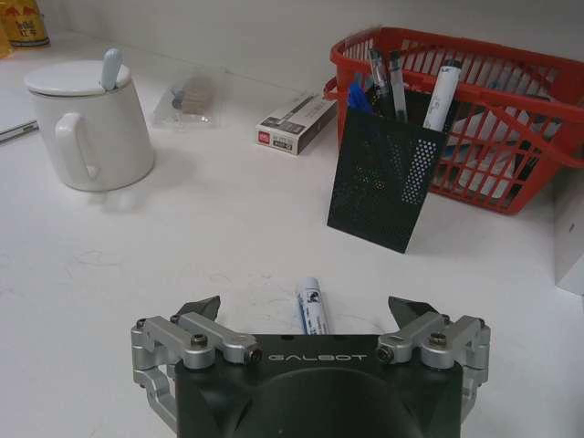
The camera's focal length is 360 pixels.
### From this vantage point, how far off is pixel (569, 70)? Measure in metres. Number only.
0.373

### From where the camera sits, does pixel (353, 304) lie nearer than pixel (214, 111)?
yes

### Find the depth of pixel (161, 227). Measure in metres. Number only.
0.306

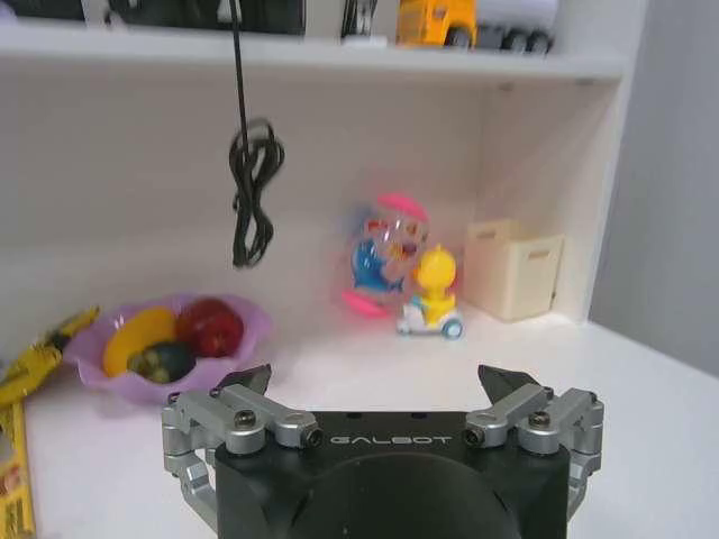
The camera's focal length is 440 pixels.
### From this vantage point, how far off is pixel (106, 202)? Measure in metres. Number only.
0.526

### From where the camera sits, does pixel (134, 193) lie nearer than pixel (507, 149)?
yes

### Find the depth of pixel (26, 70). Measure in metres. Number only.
0.392

